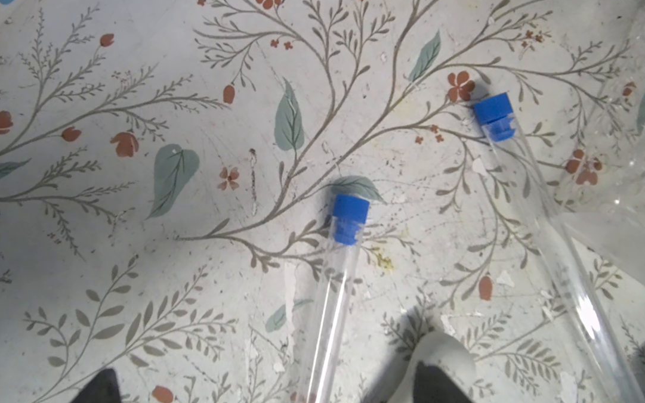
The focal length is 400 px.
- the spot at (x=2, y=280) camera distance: 15.9 cm
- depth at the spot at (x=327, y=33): 19.6 cm
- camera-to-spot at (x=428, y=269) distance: 20.7 cm
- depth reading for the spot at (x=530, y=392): 21.8 cm
